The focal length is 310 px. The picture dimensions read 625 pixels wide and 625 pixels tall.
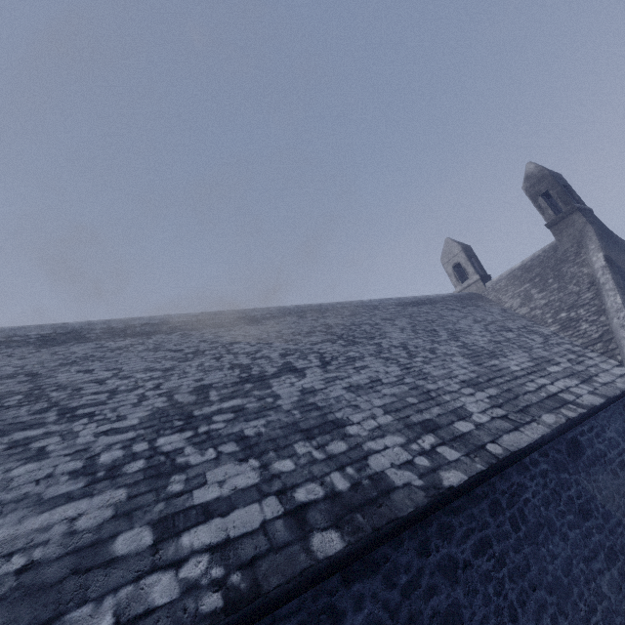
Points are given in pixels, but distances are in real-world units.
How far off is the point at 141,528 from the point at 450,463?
157 inches

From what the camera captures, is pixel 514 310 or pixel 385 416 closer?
pixel 385 416

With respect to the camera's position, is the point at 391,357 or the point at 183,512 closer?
the point at 183,512

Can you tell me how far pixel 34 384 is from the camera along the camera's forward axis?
611cm

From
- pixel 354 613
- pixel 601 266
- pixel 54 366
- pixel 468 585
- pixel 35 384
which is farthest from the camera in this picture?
pixel 601 266

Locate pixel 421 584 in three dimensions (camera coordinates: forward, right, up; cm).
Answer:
(354, 124, -309)

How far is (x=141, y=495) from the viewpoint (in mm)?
3650

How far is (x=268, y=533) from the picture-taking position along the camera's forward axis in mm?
3312

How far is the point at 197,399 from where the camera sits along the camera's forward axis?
5762mm

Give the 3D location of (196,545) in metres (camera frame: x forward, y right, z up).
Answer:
(3.14, -1.16, -2.34)

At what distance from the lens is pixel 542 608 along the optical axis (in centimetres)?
404

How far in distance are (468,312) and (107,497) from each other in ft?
44.8

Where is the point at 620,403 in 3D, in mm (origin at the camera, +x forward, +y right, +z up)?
(7387, 7283, -2158)

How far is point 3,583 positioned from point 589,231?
1888 cm

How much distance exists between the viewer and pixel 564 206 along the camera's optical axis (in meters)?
14.2

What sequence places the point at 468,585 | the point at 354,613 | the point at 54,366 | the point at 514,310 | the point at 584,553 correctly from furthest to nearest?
the point at 514,310 → the point at 54,366 → the point at 584,553 → the point at 468,585 → the point at 354,613

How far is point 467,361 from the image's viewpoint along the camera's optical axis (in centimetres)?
828

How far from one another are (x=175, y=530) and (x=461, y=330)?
10306mm

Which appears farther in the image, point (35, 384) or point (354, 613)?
point (35, 384)

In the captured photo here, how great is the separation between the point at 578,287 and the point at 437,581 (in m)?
12.9

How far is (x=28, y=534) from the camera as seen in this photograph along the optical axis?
10.3ft

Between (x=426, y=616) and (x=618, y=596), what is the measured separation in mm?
3668

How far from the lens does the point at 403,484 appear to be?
4082 mm
